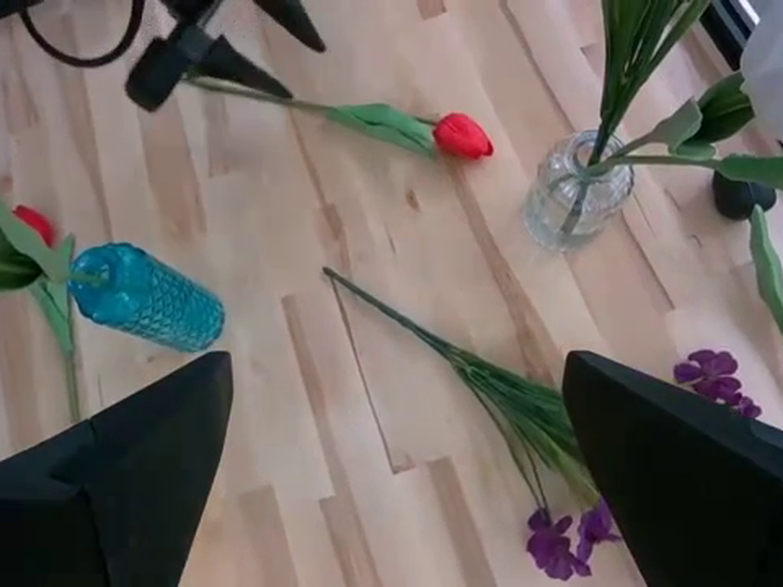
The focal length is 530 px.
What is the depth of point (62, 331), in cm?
44.8
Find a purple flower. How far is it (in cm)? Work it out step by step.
Pixel: (557, 561)
Edge pixels: (530, 554), (570, 539)
Apparent size = √((570 − 530)² + (554 − 539)²) = 43 px
Physical size ≈ 2.7 cm
Distance = focal length × physical size / apparent size = 530 × 2.7 / 43 = 33.3 cm
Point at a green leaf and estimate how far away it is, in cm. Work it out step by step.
Pixel: (380, 121)
Edge pixels: (337, 106), (433, 139)
Apparent size = √((433 − 337)² + (139 − 106)²) = 102 px
Physical size ≈ 9.1 cm
Distance = focal length × physical size / apparent size = 530 × 9.1 / 102 = 47.3 cm
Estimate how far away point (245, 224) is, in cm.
45.5
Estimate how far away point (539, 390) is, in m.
0.367
